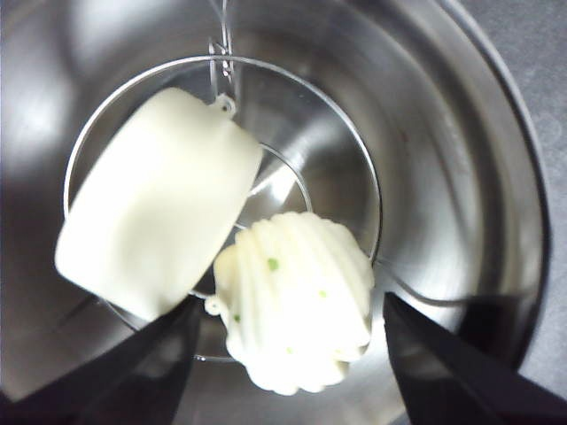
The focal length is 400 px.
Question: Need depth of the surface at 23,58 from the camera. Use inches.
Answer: 6.0 in.

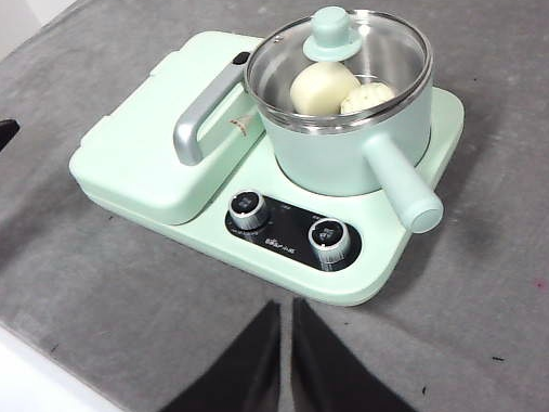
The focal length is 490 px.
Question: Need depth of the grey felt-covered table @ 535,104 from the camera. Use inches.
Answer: 20.6 in.

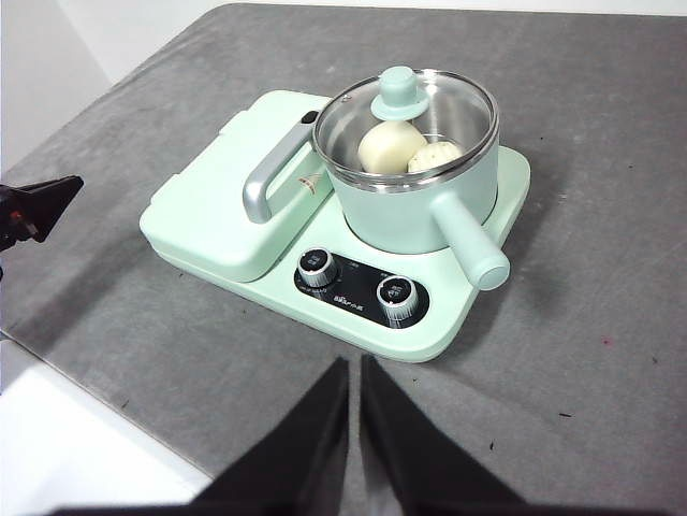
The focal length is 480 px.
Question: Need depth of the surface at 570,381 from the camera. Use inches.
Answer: 15.5 in.

